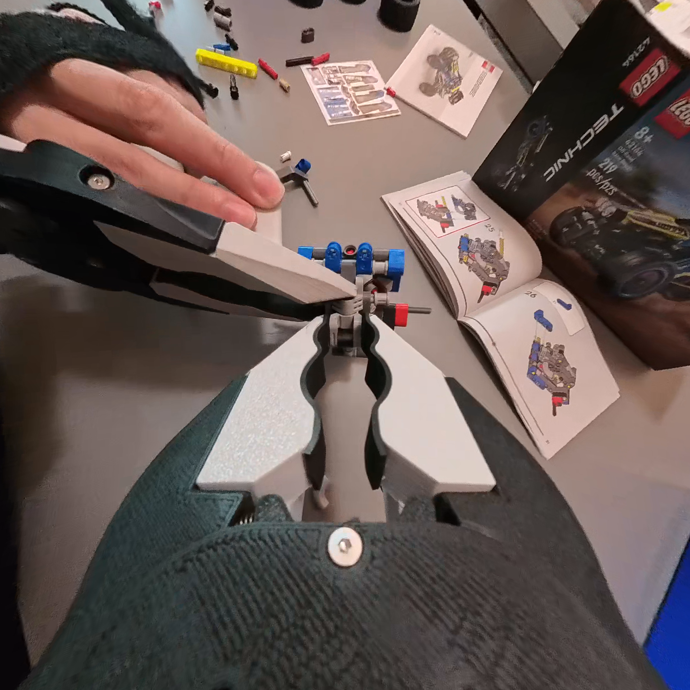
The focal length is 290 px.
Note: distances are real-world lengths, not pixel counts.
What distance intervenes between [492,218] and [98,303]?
0.33 meters

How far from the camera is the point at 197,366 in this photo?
0.20 metres

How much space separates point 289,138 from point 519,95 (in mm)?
301

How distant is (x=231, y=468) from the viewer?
6.6 centimetres

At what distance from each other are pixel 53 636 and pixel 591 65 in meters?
0.46

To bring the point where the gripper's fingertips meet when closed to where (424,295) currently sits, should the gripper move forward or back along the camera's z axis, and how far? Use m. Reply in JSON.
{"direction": "forward", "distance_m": 0.102}

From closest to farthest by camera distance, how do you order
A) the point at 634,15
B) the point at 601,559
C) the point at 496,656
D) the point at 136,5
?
1. the point at 496,656
2. the point at 634,15
3. the point at 601,559
4. the point at 136,5

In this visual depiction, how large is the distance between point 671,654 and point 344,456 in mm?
256

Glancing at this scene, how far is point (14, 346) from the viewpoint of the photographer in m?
0.18

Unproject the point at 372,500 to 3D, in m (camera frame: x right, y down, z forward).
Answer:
(0.019, 0.108, 0.202)

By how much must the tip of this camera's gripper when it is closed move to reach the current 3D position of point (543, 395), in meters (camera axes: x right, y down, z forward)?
(0.167, 0.057, 0.091)

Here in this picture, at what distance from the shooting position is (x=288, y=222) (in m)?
0.25

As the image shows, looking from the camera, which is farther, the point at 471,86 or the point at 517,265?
the point at 471,86

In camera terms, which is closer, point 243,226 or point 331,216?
point 243,226

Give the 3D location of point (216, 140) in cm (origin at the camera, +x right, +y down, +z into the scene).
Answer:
(-5.2, -8.2, 11.6)

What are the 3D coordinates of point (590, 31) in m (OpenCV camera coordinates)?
(0.155, -0.197, 0.182)

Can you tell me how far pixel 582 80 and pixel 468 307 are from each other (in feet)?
0.54

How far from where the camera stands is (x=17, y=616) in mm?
151

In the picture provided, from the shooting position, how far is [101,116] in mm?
107

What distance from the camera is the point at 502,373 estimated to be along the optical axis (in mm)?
237

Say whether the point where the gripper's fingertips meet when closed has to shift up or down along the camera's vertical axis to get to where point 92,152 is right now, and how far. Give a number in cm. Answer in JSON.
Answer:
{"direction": "up", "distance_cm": 5.6}

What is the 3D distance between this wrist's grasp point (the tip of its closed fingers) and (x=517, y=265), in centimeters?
20.0

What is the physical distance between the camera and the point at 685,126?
175 mm

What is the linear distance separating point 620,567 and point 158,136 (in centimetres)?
39.4

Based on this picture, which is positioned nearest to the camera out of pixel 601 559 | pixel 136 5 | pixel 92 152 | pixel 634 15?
pixel 92 152

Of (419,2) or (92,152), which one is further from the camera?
(419,2)

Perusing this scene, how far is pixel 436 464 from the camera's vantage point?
68mm
